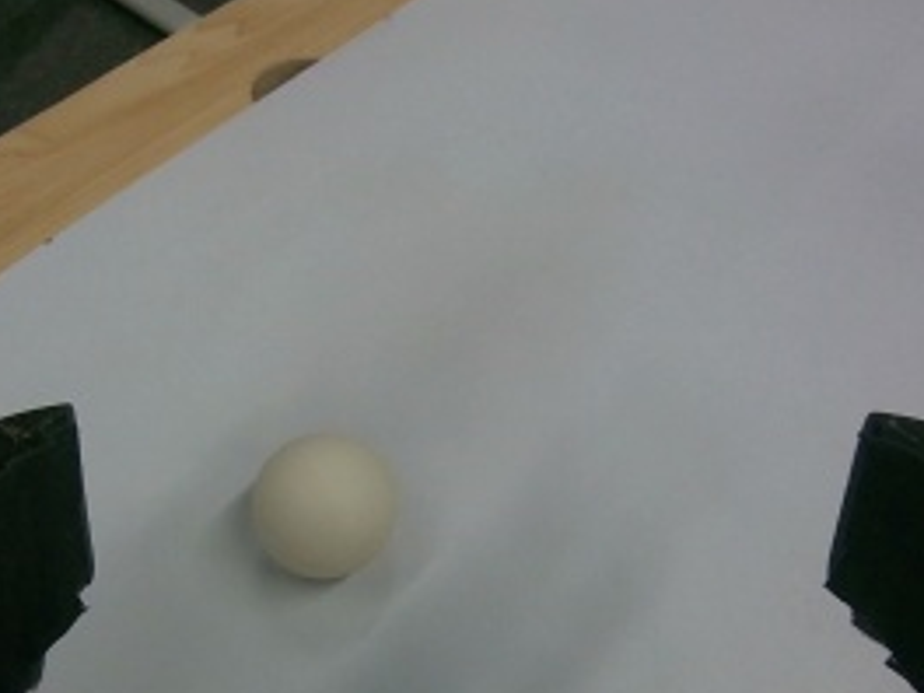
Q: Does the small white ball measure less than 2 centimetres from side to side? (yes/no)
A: no
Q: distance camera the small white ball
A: 19.9 centimetres
